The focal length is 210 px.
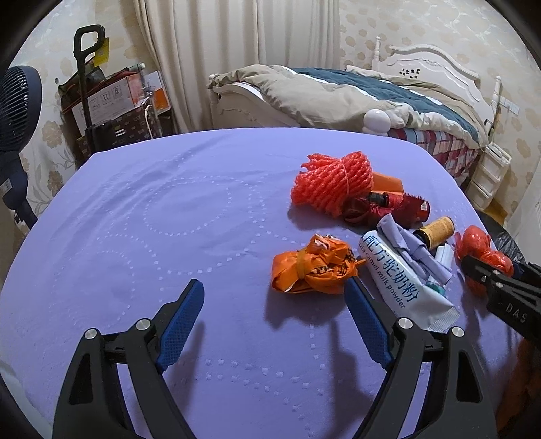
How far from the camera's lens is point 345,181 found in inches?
6.67

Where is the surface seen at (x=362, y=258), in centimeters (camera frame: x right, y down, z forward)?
(7.0, 2.4, 14.9)

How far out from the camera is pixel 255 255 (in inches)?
6.51

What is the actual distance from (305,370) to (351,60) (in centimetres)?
294.6

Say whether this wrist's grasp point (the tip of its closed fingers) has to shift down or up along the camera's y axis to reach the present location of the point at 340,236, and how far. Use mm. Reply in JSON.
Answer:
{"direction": "up", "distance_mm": 27}

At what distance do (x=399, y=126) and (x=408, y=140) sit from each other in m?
0.11

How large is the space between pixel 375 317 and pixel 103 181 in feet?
1.33

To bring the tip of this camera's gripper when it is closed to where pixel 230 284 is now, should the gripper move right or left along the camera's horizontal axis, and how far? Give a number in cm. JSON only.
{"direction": "left", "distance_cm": 3.2}

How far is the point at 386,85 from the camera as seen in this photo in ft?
3.39

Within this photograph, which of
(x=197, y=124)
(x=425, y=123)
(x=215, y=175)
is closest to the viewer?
(x=215, y=175)

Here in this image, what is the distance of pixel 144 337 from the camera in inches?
2.34

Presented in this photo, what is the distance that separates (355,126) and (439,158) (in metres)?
0.62

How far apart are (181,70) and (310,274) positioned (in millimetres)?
1931

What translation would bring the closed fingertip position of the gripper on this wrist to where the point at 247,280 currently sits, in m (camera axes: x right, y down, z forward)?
(-0.019, 0.005, 0.020)

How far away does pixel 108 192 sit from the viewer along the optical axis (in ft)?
0.78

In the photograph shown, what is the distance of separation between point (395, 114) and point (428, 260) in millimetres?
458

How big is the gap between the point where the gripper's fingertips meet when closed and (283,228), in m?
0.07

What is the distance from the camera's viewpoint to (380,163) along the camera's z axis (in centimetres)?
26.3

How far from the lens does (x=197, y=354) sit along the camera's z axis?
11.0 centimetres

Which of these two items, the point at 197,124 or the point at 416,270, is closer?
the point at 416,270

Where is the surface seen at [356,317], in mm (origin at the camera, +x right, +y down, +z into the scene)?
(43, 46, 92)

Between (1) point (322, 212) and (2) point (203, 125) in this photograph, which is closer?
(1) point (322, 212)

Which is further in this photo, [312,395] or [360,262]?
[360,262]

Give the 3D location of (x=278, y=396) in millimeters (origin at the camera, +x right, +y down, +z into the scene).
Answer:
(3, 101, 92)

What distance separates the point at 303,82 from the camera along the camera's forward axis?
617 mm

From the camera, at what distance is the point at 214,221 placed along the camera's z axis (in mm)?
192

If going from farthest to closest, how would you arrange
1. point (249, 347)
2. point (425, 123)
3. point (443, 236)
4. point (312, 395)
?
1. point (425, 123)
2. point (443, 236)
3. point (249, 347)
4. point (312, 395)
